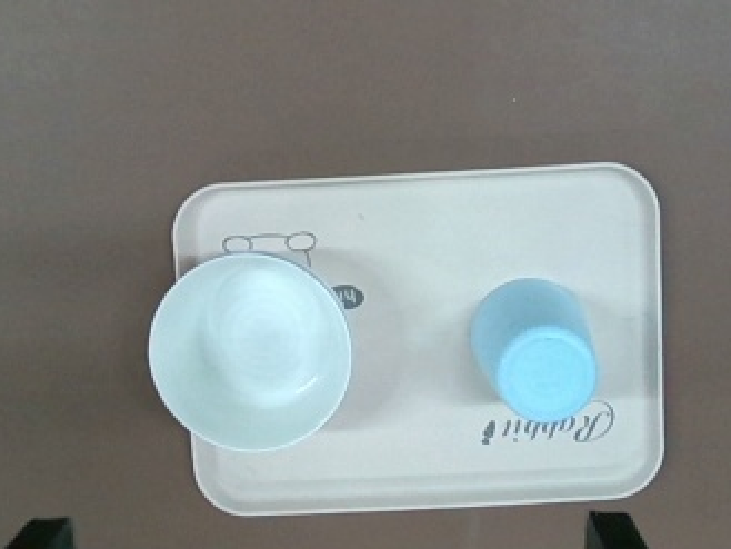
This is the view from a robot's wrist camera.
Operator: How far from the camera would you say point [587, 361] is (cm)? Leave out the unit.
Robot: 47
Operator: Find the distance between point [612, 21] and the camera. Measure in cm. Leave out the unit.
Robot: 52
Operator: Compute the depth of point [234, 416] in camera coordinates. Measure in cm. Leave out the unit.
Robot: 54
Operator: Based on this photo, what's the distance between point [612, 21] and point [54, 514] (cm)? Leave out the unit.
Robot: 49
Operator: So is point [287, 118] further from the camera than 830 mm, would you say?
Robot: no
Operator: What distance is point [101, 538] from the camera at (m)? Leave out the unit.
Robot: 0.60
